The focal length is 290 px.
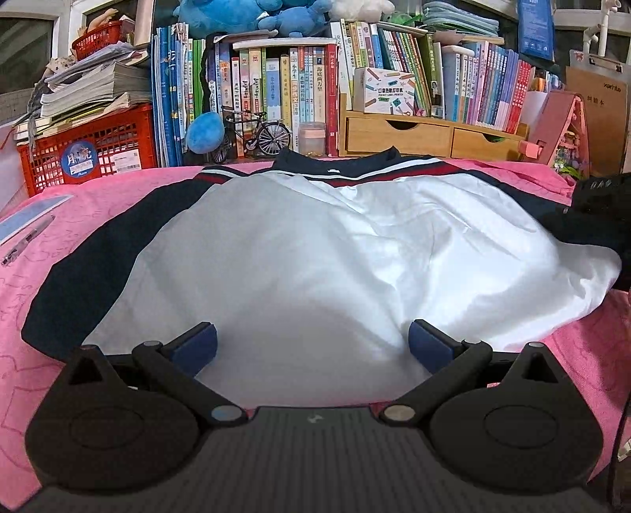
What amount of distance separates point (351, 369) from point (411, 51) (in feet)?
2.145

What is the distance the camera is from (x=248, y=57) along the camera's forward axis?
451mm

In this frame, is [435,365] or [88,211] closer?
[435,365]

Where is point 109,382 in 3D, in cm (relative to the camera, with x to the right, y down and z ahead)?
(-5.6, 3.4, 6.0)

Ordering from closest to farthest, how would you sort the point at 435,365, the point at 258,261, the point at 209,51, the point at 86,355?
the point at 86,355 < the point at 435,365 < the point at 258,261 < the point at 209,51

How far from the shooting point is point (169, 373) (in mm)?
72

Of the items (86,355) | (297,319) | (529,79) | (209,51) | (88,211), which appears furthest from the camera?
(529,79)

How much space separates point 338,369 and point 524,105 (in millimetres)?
786

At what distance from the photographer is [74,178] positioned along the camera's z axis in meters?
0.438

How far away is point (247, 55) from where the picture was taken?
45.0 centimetres

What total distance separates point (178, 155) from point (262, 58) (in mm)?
242

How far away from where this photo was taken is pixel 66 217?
303mm

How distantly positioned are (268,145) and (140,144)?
24.7cm

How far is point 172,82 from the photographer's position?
41.8 centimetres

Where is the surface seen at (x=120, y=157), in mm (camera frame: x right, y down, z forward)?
(-367, -188, 446)

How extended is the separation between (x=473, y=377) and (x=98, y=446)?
0.099 m

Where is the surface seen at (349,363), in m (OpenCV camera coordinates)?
(0.016, 0.049, 0.130)

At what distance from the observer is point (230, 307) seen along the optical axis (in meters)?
0.148

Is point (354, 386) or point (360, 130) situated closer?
point (354, 386)

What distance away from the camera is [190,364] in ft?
0.343

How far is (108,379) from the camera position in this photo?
62mm

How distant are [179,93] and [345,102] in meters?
0.308

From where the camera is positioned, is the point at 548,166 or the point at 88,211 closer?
the point at 88,211
